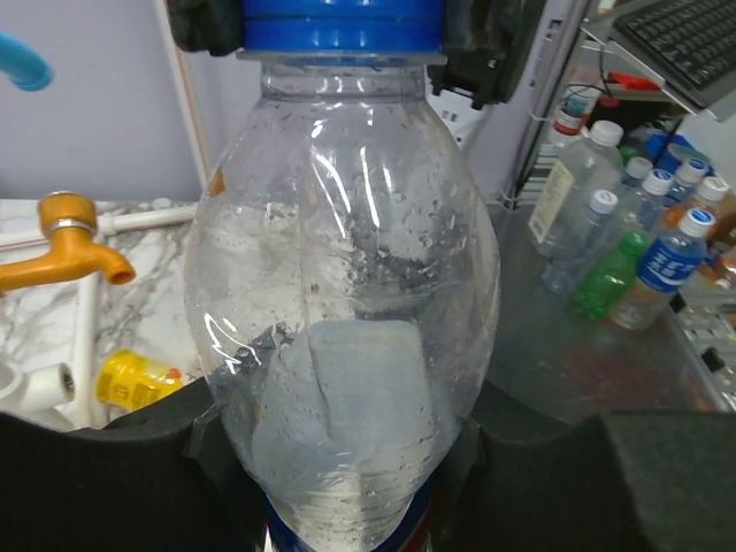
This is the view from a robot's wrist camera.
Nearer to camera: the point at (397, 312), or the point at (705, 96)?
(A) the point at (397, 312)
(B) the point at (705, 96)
(A) the point at (397, 312)
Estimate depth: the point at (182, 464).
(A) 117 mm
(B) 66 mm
(B) 66 mm
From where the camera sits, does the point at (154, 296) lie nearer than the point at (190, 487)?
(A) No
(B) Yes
(A) No
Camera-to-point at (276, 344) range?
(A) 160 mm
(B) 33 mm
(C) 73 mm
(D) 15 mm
(C) 73 mm
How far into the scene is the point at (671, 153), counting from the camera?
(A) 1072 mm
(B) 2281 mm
(B) 2281 mm
